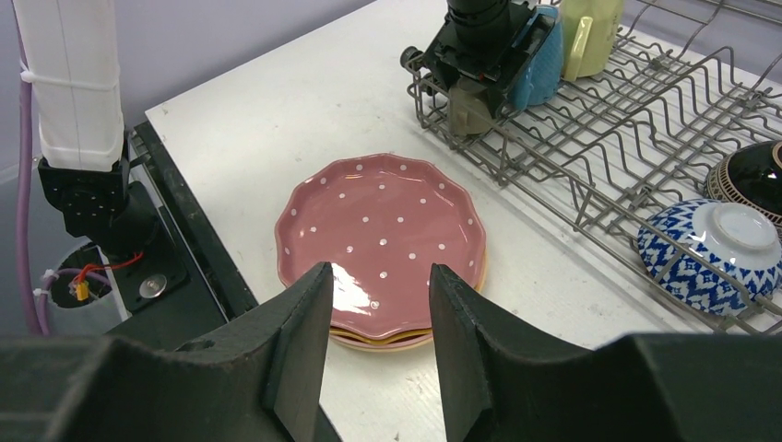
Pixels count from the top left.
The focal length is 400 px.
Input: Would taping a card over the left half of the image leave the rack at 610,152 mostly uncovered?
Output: yes
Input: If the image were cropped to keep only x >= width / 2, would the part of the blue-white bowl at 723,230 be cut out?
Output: no
